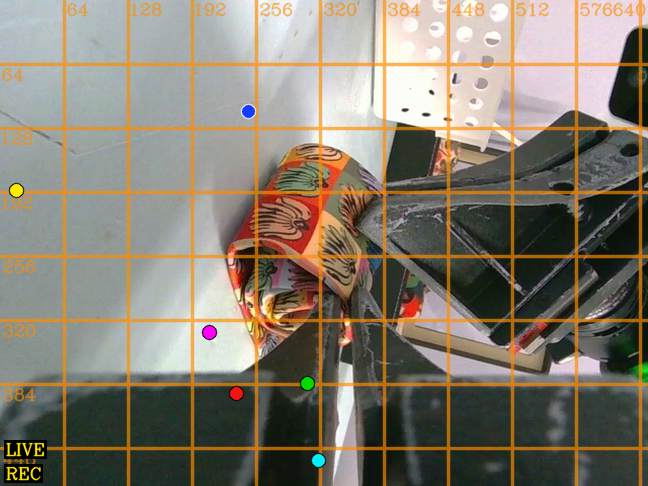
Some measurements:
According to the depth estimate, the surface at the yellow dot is 3 inches from the camera.
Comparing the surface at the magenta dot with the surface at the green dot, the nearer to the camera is the surface at the green dot.
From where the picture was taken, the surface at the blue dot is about 5 inches away.
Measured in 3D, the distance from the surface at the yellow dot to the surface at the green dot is 2 inches.
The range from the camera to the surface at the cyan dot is 2 inches.
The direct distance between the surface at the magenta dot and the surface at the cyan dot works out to 4 inches.
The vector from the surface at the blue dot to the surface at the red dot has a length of 5 inches.
